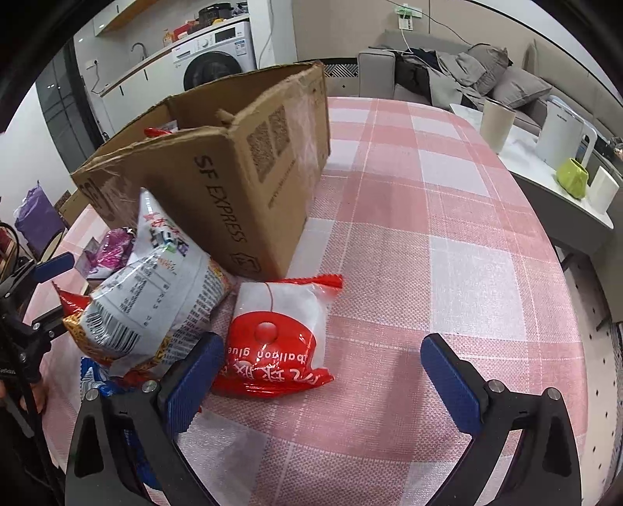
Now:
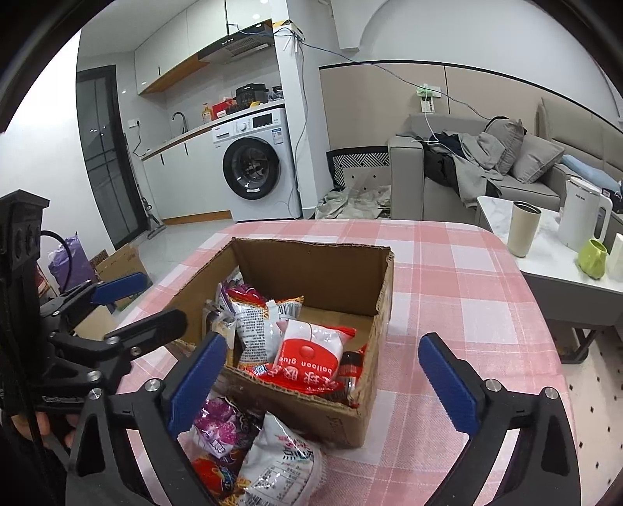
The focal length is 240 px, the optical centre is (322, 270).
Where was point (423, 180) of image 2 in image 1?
[393, 86]
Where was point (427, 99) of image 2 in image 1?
[406, 18]
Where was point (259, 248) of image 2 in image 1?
[192, 97]
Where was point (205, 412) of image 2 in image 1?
[103, 242]
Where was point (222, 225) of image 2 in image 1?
hidden
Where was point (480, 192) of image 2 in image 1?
[454, 102]
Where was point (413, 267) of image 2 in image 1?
[365, 125]
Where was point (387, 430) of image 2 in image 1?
[320, 261]
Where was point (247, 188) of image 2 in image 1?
hidden
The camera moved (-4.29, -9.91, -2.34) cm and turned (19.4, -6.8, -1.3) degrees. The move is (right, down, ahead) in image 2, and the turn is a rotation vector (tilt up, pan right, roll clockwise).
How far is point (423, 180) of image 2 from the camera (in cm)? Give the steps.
In image 1: (393, 86)
Lens distortion: too large to triangulate
Depth by eye ≈ 121.1 cm
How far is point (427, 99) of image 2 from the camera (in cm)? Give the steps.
In image 1: (406, 18)
Lens distortion: too large to triangulate
Depth by eye ≈ 147.2 cm
